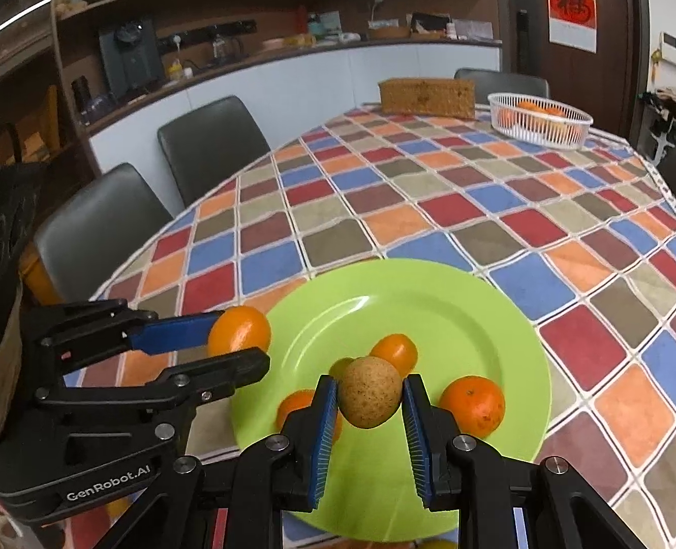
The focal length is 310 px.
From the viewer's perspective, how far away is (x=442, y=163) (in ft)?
1.553

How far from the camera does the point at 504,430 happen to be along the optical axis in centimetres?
15.0

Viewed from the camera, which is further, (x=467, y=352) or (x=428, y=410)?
(x=467, y=352)

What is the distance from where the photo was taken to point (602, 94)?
48.80 inches

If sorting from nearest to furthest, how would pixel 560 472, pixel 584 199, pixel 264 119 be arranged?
pixel 560 472
pixel 584 199
pixel 264 119

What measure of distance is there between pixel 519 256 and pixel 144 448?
331 mm

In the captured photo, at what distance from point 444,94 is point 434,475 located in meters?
0.836

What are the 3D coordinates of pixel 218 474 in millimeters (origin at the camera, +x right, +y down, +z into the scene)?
(-33, 51, 65)

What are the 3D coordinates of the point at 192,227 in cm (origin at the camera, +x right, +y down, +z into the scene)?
(-23.3, -7.8, 46.0)

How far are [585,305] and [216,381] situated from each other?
293mm

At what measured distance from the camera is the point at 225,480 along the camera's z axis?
0.064m

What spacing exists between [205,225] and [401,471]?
42.7 cm

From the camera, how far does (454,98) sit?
672 millimetres

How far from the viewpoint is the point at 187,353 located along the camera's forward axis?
263 millimetres

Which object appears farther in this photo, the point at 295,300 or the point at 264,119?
the point at 264,119

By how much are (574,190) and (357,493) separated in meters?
0.496

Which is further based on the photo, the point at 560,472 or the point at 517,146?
the point at 517,146

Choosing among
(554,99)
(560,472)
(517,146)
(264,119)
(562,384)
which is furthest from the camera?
(554,99)

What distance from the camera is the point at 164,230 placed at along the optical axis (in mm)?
473

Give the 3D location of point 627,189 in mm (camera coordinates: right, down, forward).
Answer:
(509, -170, 366)

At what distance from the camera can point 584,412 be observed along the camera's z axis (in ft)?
0.500

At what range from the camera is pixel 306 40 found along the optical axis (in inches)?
64.54

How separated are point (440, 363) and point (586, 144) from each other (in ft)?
2.393
